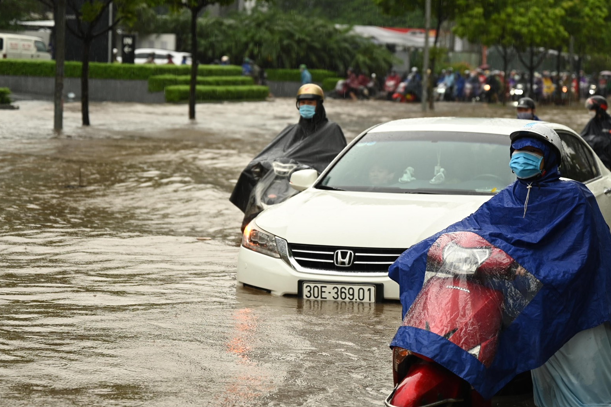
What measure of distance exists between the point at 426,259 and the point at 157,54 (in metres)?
52.6

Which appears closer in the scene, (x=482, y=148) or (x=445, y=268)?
(x=445, y=268)

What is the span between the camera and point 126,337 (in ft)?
25.2

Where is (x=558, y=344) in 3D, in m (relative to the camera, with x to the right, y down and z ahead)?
(1.14, 0.64, 5.86)

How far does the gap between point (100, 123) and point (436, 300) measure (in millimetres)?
26334

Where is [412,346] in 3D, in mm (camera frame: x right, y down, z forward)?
(475, 634, 5763)

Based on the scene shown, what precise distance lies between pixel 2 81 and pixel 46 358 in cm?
3956

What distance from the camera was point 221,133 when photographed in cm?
2884

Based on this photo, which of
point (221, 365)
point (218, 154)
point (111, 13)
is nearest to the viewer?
point (221, 365)

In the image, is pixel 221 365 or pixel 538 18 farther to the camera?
pixel 538 18

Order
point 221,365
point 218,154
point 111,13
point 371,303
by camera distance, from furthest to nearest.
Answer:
point 111,13 → point 218,154 → point 371,303 → point 221,365

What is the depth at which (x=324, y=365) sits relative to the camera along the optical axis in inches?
274

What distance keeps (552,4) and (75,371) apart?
57677mm

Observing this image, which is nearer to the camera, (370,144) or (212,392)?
(212,392)

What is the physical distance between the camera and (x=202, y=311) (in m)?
8.58

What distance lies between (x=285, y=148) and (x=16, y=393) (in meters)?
5.56

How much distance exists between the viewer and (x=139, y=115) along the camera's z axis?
3550cm

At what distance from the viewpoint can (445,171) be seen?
30.4 ft

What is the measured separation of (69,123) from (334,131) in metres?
20.4

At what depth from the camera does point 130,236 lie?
12.5 metres

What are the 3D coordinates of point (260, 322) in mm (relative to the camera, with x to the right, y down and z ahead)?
(-278, 740, 8099)

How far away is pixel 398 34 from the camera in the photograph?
2597 inches

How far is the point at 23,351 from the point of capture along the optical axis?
23.7 feet
